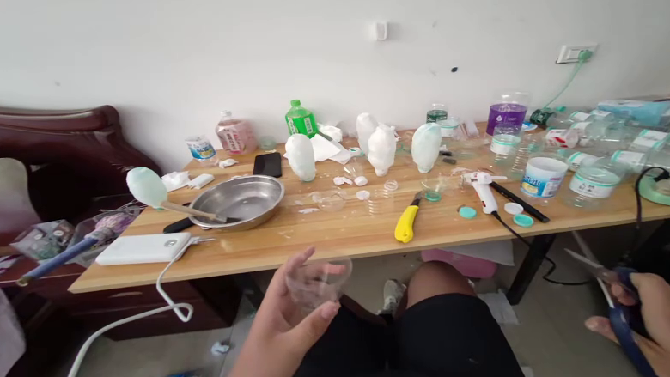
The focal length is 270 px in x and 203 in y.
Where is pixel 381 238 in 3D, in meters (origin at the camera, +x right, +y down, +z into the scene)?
(0.087, 0.117, 0.539)

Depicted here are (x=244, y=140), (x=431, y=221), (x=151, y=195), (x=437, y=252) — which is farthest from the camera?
(x=437, y=252)

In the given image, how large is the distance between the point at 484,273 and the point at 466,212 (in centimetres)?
68.0

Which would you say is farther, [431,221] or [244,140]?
[244,140]

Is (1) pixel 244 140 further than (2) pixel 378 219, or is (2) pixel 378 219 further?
(1) pixel 244 140

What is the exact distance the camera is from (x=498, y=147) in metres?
0.642

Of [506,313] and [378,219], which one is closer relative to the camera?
[378,219]

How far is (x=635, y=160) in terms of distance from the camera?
0.568 meters

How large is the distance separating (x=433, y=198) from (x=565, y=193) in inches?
10.72

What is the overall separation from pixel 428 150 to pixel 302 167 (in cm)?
31.1

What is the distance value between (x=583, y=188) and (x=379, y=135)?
16.03 inches

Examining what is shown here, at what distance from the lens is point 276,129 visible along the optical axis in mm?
942

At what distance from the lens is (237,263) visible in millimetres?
552

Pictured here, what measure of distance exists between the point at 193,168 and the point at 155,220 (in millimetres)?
237

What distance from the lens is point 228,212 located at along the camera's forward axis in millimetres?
676

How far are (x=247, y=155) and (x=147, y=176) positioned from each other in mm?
310

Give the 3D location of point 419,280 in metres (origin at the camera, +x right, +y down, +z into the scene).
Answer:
(0.193, 0.268, 0.692)

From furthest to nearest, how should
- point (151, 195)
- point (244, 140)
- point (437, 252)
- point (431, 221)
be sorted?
point (437, 252) → point (244, 140) → point (151, 195) → point (431, 221)

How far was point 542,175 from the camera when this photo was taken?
1.650ft

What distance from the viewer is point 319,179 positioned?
0.739 meters

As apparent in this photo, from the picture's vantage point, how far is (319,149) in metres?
0.815

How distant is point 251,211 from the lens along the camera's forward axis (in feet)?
2.213

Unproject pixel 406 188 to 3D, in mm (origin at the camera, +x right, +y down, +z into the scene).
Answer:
(170, -4, 658)
